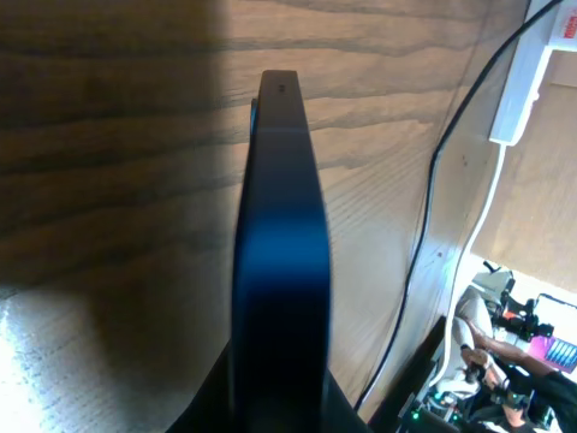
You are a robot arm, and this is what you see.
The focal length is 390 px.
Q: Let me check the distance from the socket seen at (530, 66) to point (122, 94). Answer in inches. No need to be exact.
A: 17in
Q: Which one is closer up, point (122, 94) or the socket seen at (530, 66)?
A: point (122, 94)
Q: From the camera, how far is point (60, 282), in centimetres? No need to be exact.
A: 9cm
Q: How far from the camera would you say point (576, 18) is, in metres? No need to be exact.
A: 0.34m
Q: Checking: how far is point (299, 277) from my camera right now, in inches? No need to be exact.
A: 2in
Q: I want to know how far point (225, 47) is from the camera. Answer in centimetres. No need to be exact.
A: 10cm
